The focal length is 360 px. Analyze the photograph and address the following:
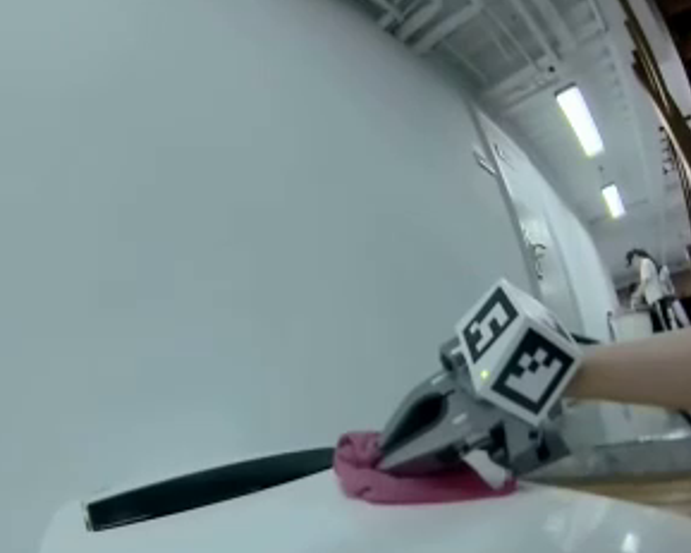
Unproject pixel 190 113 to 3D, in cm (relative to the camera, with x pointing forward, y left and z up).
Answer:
(82.3, 34.8, 40.1)

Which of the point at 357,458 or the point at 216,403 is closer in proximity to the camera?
the point at 357,458

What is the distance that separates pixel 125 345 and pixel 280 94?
0.90m

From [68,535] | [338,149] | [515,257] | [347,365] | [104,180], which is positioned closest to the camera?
[68,535]

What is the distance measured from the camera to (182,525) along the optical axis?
0.22 meters

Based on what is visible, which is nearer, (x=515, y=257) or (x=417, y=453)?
(x=417, y=453)

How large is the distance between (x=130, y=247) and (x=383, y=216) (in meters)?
0.79

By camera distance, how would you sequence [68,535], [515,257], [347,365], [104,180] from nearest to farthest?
[68,535]
[104,180]
[347,365]
[515,257]

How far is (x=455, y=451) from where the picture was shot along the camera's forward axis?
264 millimetres

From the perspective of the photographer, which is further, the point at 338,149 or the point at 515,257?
the point at 515,257

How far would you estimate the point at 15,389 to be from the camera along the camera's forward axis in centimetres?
36.7

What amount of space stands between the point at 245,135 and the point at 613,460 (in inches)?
56.42

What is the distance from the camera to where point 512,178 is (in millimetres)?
2637

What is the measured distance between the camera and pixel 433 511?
242mm

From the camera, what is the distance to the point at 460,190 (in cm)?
178.0

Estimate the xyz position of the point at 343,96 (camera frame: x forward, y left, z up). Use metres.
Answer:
(1.361, -0.001, 0.665)

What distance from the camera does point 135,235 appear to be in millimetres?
604

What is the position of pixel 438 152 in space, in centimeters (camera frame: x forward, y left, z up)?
(179.0, -44.3, 60.4)

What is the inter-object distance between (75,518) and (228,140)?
33.30 inches

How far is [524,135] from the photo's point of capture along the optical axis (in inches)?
145.18

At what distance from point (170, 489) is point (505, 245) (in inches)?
80.66

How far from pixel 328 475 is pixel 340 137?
1.09 metres

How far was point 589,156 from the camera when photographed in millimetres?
4126
